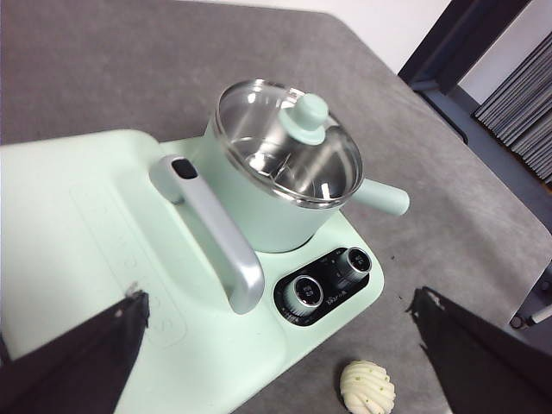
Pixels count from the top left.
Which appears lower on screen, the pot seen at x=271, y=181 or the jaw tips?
the jaw tips
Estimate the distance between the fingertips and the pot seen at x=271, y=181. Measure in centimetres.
20.8 centimetres
